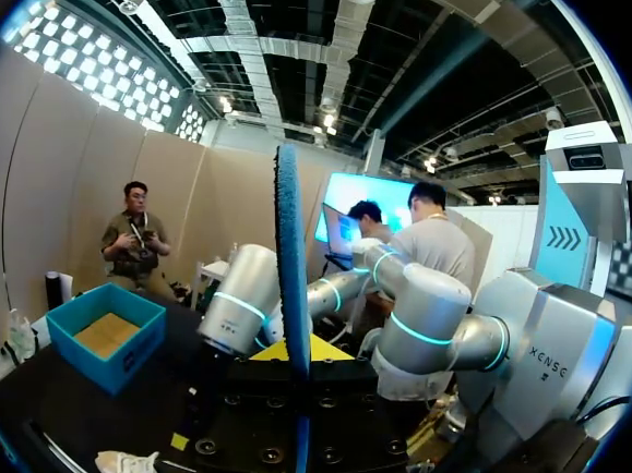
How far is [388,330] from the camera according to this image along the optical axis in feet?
1.141

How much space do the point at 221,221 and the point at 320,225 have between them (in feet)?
3.653

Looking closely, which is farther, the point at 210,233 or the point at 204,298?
the point at 210,233

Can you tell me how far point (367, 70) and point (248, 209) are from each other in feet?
12.392

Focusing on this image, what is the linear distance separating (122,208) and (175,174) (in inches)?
28.24

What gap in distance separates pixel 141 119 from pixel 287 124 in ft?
13.623

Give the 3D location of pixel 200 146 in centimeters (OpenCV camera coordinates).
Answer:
(-135.4, -108.8, 234.8)

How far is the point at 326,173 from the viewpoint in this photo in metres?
2.328

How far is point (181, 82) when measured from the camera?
14.635ft

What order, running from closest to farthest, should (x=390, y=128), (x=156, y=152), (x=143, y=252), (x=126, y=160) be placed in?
1. (x=143, y=252)
2. (x=126, y=160)
3. (x=156, y=152)
4. (x=390, y=128)

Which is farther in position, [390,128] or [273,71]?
[390,128]

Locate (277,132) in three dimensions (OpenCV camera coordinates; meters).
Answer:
(-1.204, -3.409, 6.917)

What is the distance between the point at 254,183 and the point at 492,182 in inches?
275.88

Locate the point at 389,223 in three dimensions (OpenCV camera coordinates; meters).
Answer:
(0.565, -0.100, 1.723)

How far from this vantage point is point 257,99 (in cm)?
502.6

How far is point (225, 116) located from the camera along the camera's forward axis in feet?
21.275

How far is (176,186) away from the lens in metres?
2.233

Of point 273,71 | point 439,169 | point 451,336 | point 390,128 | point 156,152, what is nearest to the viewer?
point 451,336

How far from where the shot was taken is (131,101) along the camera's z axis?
10.324 feet

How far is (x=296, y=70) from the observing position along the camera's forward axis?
13.410 feet

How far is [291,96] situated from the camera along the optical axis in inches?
207.83

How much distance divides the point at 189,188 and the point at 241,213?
29.44 inches

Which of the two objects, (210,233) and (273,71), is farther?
(273,71)
